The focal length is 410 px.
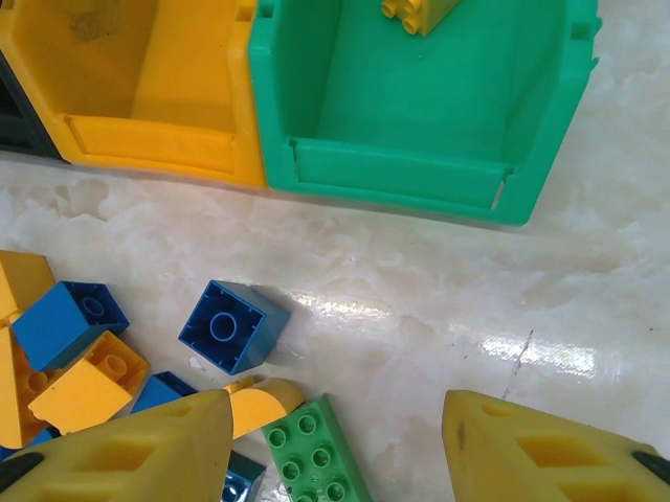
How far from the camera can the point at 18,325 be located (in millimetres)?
218

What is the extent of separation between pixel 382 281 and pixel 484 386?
0.071 m

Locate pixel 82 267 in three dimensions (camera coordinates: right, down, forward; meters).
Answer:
(-0.156, 0.007, 0.252)

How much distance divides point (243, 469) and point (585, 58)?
0.226m

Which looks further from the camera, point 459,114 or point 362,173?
point 459,114

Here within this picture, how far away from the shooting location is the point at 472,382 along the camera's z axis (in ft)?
0.660

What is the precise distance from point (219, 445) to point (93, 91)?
0.725ft

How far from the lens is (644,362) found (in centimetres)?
18.8

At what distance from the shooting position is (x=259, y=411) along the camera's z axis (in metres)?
0.188

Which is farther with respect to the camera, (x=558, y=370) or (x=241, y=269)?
(x=241, y=269)

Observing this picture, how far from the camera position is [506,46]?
0.217 meters

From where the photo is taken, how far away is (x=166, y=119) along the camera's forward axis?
9.77 inches

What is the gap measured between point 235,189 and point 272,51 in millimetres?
97

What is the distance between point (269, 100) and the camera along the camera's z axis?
6.69 inches

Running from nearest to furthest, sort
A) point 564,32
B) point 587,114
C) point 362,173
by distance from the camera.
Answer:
1. point 564,32
2. point 362,173
3. point 587,114

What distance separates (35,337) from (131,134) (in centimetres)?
11.9

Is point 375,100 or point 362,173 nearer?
point 362,173

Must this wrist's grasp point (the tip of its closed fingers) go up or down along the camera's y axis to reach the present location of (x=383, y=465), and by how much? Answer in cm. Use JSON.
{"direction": "down", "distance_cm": 7.0}

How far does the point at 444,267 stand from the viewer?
21.1 cm

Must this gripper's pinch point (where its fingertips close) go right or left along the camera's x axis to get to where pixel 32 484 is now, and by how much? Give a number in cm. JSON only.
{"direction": "left", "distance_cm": 4.2}

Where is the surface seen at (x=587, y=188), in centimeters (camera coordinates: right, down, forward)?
(12.5, -3.3, 20.2)

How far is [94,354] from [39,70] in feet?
0.461

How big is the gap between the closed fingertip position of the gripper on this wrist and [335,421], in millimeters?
123

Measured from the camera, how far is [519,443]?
0.069 metres

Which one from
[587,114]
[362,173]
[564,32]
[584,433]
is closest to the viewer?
[584,433]

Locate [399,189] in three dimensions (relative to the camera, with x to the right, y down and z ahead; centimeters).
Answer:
(2.9, -3.0, 18.6)

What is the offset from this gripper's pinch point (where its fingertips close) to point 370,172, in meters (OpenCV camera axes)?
(0.015, -0.073, 0.091)
